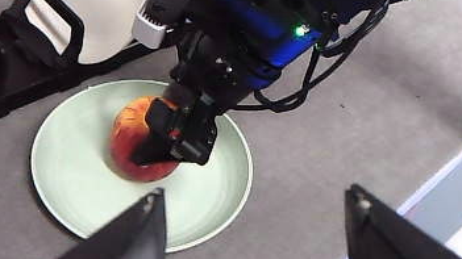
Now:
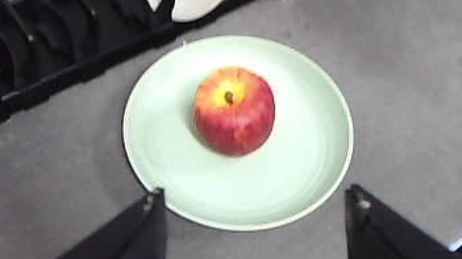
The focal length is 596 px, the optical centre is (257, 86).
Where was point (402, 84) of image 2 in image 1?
[292, 124]
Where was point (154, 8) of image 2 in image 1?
[61, 52]
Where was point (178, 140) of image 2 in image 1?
[85, 175]
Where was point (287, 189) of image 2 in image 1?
[193, 218]
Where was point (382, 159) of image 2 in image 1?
[277, 189]
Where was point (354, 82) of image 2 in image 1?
[250, 122]
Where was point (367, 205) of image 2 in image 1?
on the gripper
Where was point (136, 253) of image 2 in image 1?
on the gripper
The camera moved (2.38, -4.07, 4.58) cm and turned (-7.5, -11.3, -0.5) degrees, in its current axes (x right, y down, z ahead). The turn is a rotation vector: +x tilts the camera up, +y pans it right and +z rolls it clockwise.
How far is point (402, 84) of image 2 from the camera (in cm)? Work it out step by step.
Match in image 1: (292, 124)
Lens distortion: small
With the camera's turn undone = (292, 124) rotated by (7.5, 11.3, 0.5) degrees = (413, 46)
Parallax in y = 46 - 84 = -38 px
Pixels from centre = 46 - 86 = -40 px
Depth = (focal length * move down - pixels from centre * move ahead) / parallax = (596 * (-4.07) - (-40) * 4.58) / (-38) = (-2425.72 - (-183.2)) / (-38) = -2242.52 / (-38) = 59.0 cm
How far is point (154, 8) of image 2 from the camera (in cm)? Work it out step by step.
Match in image 1: (61, 52)
Lens distortion: small
With the camera's turn undone = (61, 52) rotated by (7.5, 11.3, 0.5) degrees = (184, -25)
Parallax in y = -25 - 8 = -33 px
Pixels from centre = -25 - 86 = -111 px
Depth = (focal length * move down - pixels from centre * move ahead) / parallax = (596 * (-4.07) - (-111) * 4.58) / (-33) = (-2425.72 - (-508.38)) / (-33) = -1917.34 / (-33) = 58.1 cm
